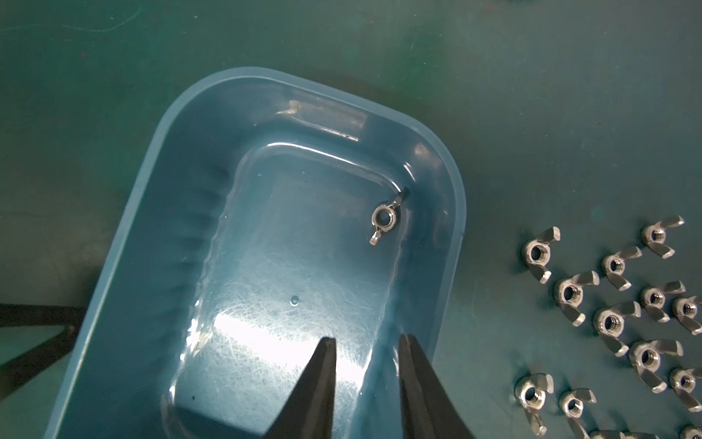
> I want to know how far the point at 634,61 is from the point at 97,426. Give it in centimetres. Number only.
46.9
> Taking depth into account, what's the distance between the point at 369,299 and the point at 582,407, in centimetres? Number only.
18.8
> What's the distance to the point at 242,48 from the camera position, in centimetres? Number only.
20.4
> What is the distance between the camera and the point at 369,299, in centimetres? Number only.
19.3
